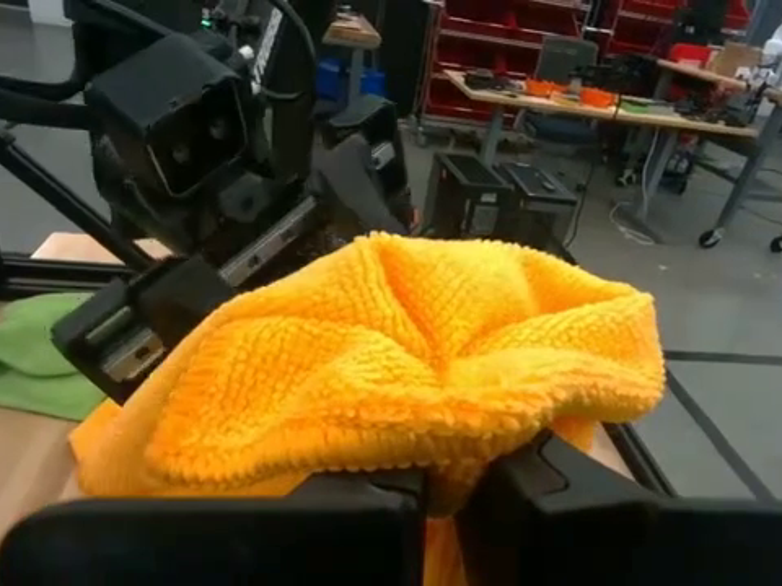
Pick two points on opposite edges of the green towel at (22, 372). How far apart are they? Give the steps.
Real size ≈ 11.1 cm
Endpoints: (12, 303), (29, 411)
Size in the image = √((29 - 12)² + (411 - 303)²) = 109 px
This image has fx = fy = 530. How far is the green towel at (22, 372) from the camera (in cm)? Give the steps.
Depth = focal length × real size / size in the image = 530 × 11.1 / 109 = 54.0 cm
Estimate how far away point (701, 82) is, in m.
3.437
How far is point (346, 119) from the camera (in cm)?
24.7
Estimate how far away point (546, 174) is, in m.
2.495
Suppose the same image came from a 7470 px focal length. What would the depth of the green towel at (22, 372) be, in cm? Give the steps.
Depth = focal length × real size / size in the image = 7470 × 11.1 / 109 = 760.7 cm
